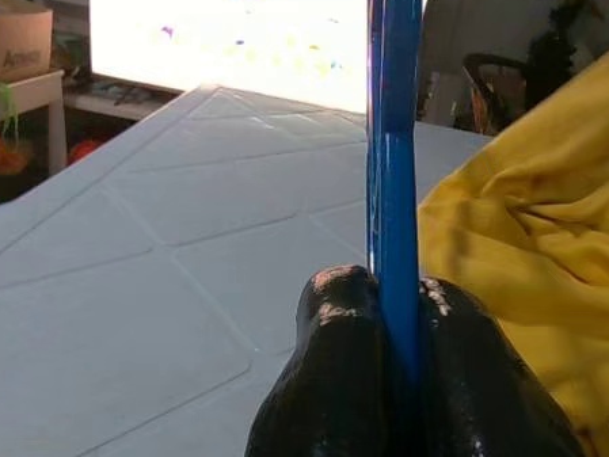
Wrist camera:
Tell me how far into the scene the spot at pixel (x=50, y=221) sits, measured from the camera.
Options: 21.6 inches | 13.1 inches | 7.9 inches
13.1 inches
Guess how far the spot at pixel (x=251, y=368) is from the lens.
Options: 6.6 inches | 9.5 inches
9.5 inches
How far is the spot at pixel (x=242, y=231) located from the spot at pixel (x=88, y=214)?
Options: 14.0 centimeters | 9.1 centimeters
9.1 centimeters
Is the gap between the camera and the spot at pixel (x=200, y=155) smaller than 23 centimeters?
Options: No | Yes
No
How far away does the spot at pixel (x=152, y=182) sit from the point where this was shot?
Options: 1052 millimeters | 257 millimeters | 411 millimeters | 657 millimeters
411 millimeters
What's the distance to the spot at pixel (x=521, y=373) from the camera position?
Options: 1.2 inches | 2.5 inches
2.5 inches
